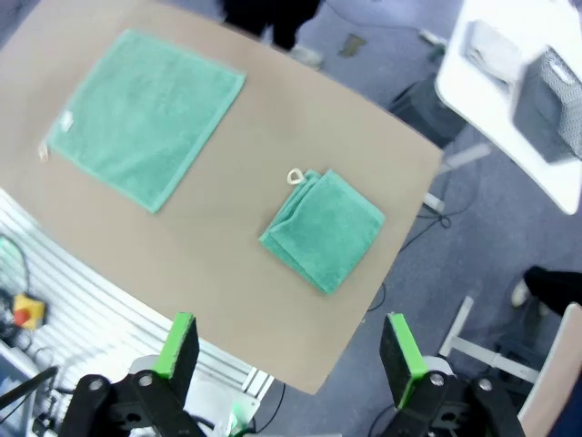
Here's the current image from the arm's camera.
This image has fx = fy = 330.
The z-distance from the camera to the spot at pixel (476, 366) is 161 cm.
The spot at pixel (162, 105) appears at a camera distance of 61 cm.
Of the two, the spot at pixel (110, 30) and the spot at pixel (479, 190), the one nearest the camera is the spot at pixel (110, 30).
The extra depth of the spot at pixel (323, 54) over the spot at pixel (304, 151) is 95 cm.
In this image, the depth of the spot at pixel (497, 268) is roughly 166 cm.
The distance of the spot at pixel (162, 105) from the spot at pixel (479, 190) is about 170 cm.
